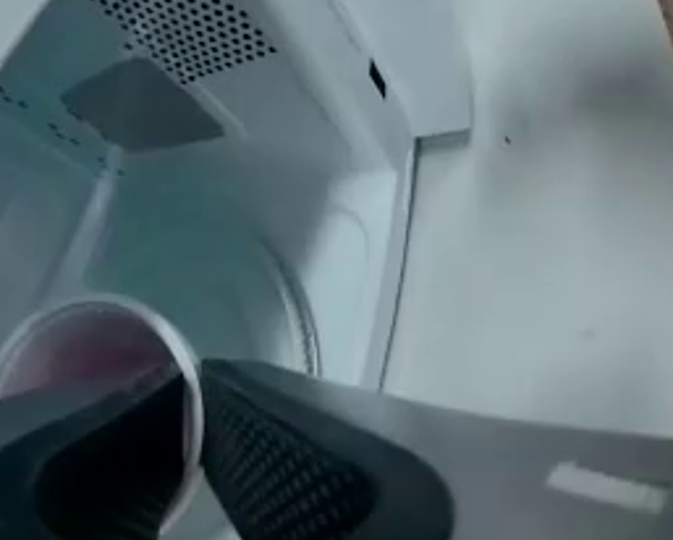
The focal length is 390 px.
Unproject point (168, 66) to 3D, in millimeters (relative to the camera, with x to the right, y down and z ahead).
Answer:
(-74, -94, 154)

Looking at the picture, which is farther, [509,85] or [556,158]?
[509,85]

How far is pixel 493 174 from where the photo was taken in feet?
0.81

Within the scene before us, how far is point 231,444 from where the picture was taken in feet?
0.33

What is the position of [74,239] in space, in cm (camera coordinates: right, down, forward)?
(-21.4, -1.7, 28.0)

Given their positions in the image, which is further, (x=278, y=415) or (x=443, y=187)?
(x=443, y=187)

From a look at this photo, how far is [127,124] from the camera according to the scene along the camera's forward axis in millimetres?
213

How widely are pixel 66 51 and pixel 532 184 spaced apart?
273mm

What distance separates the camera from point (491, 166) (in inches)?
9.76

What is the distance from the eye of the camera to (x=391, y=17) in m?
0.16

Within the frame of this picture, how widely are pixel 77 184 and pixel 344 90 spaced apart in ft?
0.79

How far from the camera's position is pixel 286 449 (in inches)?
3.33

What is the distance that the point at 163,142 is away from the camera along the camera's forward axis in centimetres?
22.7

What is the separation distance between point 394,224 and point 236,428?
0.14 metres

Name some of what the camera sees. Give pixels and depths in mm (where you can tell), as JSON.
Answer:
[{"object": "turntable", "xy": [281, 281], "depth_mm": 215}, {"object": "cup", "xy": [77, 360]}]

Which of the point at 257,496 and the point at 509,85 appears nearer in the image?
the point at 257,496

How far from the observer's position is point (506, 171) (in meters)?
0.24

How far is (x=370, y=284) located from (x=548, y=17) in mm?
240
